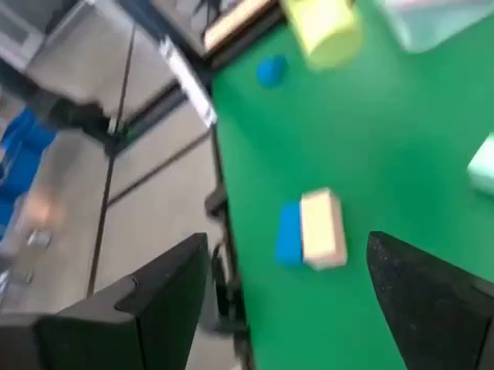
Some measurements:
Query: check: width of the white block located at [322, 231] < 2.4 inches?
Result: yes
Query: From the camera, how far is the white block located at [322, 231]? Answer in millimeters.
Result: 291 millimeters.
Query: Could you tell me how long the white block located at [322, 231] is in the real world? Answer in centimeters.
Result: Probably 7.0 centimeters.
